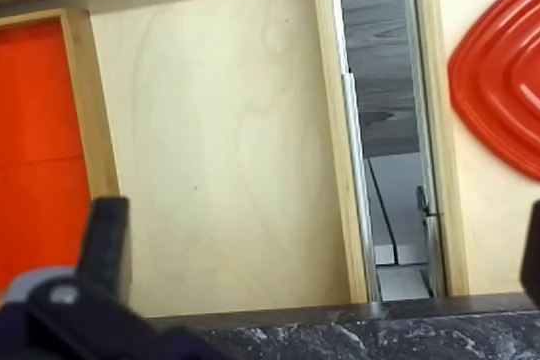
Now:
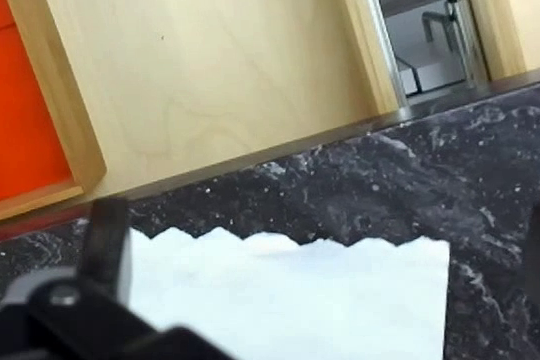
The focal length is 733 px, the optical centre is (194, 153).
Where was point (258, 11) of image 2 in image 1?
[275, 183]
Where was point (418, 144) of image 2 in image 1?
[368, 339]
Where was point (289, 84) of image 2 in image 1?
[290, 244]
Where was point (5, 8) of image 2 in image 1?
[78, 142]
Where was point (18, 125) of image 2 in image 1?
[69, 233]
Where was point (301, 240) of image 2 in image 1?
out of view
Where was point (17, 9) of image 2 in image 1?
[88, 155]
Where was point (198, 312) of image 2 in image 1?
out of view
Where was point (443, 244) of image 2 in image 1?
out of view
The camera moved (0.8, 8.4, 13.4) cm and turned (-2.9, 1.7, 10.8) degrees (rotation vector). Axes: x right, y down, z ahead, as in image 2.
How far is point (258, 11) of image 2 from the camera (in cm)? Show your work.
Same point in image 1: (275, 183)
Lens distortion: small
Corrected for the turn = (275, 183) rotated by (2.9, -1.7, -10.8) degrees = (254, 132)
Shift in y = 132 - 11 = 121 px
Pixels from centre = 132 - 153 = -21 px
Depth = (focal length · move down - pixels from centre · move ahead) / shift = (733 · 8.4 - (-21) · 13.4) / 121 = (6157.2 - (-281.4)) / 121 = 6438.6 / 121 = 53.2 cm
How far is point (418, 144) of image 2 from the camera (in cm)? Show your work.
Same point in image 1: (368, 339)
Lens distortion: small
Corrected for the turn = (368, 339) rotated by (2.9, -1.7, -10.8) degrees = (371, 266)
Shift in y = 266 - 144 = 122 px
Pixels from centre = 266 - 153 = 113 px
Depth = (focal length · move down - pixels from centre · move ahead) / shift = (733 · 8.4 - 113 · 13.4) / 122 = (6157.2 - 1514.2) / 122 = 4643 / 122 = 38.1 cm
